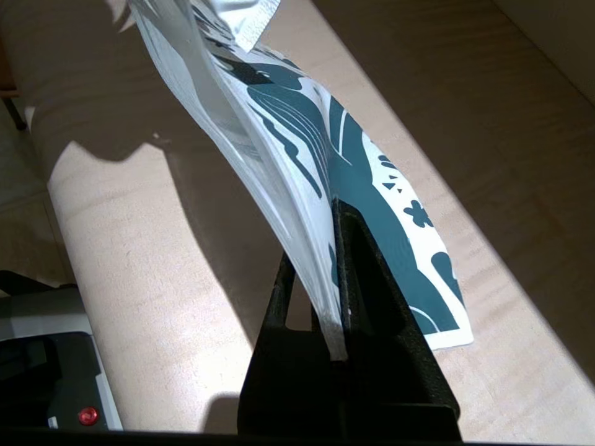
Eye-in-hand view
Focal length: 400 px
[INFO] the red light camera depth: 595 mm.
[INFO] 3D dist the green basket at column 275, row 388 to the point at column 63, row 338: No green basket in view.
